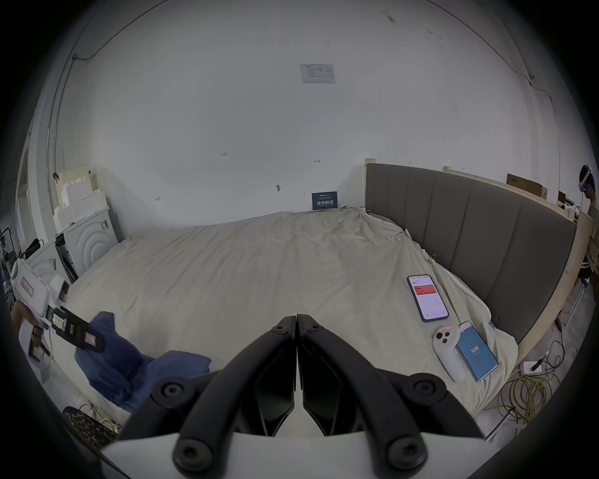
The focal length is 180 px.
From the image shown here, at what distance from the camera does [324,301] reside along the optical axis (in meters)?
0.431

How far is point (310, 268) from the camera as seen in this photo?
0.567m

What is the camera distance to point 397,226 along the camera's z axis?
676 millimetres

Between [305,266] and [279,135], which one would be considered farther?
[279,135]

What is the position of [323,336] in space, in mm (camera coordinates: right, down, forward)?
(12, 47, 78)

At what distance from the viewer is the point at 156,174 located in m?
1.003

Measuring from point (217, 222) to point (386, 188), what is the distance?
44.06 inches

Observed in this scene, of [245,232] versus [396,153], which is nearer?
[245,232]

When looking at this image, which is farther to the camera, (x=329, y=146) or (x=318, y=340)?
(x=329, y=146)

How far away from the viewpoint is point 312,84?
86.0 cm

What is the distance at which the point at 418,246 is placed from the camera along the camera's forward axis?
0.531 meters

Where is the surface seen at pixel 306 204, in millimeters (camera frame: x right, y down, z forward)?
(43, -243, 1203)

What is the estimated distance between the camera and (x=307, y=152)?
1061mm

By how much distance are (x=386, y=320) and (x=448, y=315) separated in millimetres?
172

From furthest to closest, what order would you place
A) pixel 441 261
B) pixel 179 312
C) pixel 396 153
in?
1. pixel 396 153
2. pixel 441 261
3. pixel 179 312

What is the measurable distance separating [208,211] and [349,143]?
1095mm

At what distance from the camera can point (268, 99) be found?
88.8 centimetres

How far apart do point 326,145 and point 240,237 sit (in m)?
0.788

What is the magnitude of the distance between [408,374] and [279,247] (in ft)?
2.003

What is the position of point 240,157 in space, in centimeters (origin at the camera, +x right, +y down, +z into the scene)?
(-38.9, -54.2, 103.7)

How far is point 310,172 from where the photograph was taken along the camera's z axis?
3.656 ft

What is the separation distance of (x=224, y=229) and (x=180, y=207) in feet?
1.642

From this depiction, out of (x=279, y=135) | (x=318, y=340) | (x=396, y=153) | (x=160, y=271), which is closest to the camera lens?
(x=318, y=340)
